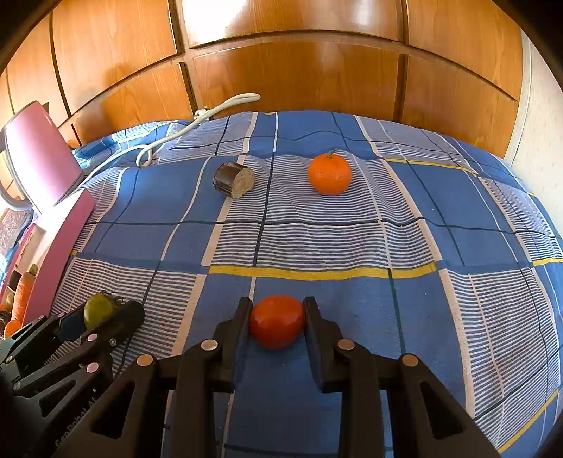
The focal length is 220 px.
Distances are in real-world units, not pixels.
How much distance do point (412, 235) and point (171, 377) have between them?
0.578ft

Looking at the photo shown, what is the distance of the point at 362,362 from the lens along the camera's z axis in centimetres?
6.6

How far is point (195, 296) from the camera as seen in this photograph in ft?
0.436

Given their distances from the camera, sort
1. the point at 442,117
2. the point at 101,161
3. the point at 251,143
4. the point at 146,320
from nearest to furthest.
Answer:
the point at 146,320, the point at 251,143, the point at 442,117, the point at 101,161

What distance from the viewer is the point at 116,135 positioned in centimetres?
33.3

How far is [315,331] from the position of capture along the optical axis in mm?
87

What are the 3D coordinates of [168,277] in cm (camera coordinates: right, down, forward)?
(-8.0, 2.3, 14.5)

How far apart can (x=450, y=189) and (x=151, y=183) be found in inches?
13.80

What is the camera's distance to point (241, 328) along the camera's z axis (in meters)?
0.090

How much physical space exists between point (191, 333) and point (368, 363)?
0.323 feet

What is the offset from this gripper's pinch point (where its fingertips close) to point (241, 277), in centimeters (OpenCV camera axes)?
(-2.4, -1.6, 1.1)

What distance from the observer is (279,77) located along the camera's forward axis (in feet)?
0.946

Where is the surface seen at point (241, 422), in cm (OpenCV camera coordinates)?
(-1.7, 8.7, 7.9)

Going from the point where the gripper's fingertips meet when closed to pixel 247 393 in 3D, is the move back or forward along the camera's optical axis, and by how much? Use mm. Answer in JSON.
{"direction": "back", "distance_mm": 38}

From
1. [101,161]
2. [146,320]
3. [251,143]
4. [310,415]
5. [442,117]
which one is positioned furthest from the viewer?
[101,161]

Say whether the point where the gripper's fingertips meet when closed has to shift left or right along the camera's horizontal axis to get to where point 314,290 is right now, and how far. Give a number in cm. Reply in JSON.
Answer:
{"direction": "right", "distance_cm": 2.2}

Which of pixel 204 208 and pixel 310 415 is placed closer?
pixel 310 415

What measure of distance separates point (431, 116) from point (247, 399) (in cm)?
51.0

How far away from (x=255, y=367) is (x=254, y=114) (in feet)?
1.168

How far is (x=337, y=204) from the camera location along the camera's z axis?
0.175 m

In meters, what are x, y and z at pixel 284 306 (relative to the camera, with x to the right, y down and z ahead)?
(0.004, 0.029, 0.103)

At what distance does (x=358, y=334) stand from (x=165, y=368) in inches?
3.84

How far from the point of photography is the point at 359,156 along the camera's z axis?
22.4 cm

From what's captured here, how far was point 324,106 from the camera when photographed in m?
0.323

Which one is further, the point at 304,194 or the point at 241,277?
the point at 304,194

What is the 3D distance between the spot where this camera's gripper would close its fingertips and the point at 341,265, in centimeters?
4.9

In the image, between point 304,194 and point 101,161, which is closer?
point 304,194
